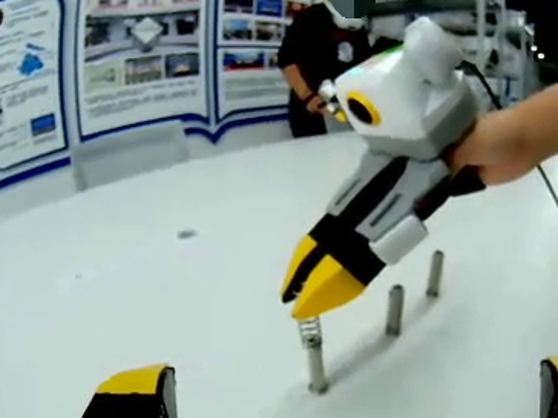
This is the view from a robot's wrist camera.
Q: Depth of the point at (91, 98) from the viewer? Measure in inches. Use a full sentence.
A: The depth of the point at (91, 98) is 69.3 inches.
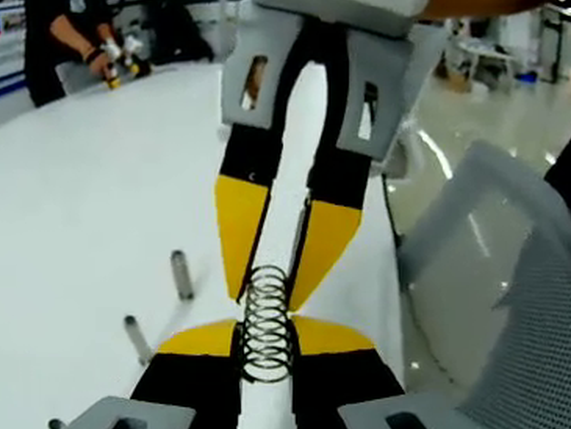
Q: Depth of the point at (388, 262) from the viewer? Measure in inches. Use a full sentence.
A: The depth of the point at (388, 262) is 14.5 inches.
